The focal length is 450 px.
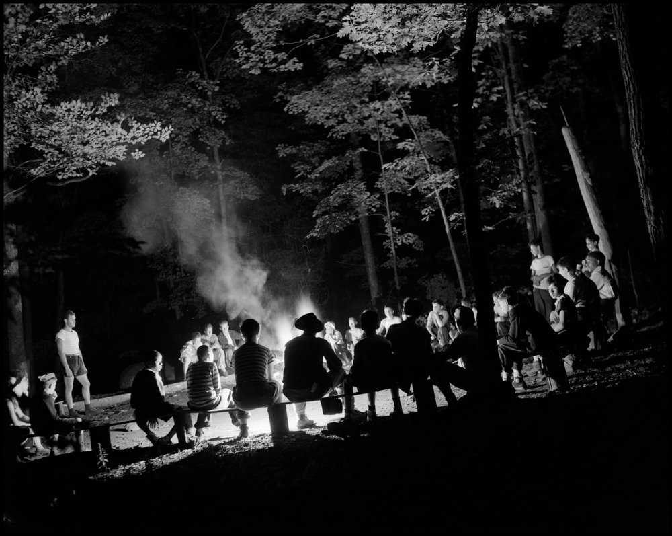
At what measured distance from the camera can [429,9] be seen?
6703 mm

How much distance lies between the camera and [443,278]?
23.3m

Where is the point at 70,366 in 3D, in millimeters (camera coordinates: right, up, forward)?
(-6011, -2240, 10250)

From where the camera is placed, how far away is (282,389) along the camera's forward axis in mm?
6875

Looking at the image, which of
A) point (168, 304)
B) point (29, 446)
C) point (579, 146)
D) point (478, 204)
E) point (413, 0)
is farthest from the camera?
point (168, 304)

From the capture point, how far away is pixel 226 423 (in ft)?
29.3

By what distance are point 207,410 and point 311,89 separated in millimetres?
13345

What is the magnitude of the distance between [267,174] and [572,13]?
52.0ft

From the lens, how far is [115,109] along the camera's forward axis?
18953 mm

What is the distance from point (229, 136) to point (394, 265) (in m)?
12.2

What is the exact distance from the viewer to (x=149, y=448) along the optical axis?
6.90 meters

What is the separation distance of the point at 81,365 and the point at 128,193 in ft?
52.8

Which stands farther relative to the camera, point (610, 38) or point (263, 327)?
point (263, 327)

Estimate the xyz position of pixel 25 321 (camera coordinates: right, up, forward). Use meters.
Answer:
(-9.25, -1.58, 13.46)

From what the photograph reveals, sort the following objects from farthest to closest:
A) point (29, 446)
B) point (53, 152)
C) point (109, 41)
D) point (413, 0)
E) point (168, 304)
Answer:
point (168, 304)
point (109, 41)
point (53, 152)
point (29, 446)
point (413, 0)

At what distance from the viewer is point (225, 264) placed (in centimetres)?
2328

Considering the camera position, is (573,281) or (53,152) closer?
(573,281)

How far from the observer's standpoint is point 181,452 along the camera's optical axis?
6551 millimetres

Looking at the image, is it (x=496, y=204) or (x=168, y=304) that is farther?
(x=168, y=304)

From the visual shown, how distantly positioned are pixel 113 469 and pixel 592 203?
13300 millimetres

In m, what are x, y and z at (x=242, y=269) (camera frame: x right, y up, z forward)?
(-4.86, -0.07, 23.45)

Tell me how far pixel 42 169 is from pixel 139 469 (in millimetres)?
8859

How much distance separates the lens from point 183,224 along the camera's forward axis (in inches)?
908
